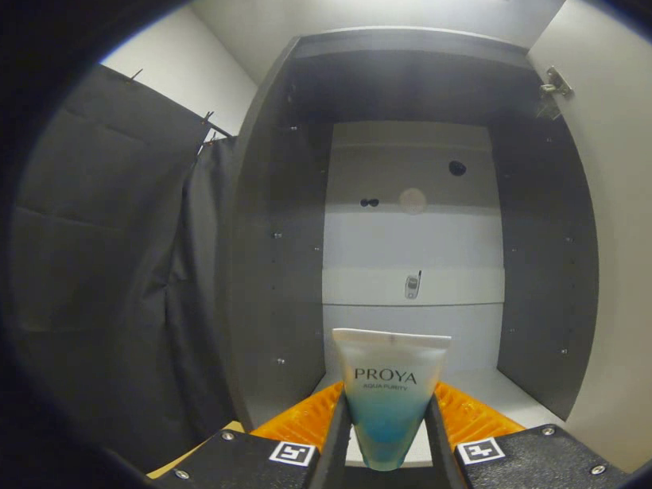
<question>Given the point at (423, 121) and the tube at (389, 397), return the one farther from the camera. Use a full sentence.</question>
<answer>Between the point at (423, 121) and the tube at (389, 397), the greater distance from the camera belongs to the point at (423, 121).</answer>
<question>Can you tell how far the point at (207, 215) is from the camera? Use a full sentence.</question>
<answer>The distance between the camera and the point at (207, 215) comes out to 92.3 cm.</answer>
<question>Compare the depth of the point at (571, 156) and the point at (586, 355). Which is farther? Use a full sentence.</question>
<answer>Between the point at (586, 355) and the point at (571, 156), the one that lies farther from the camera is the point at (571, 156).</answer>
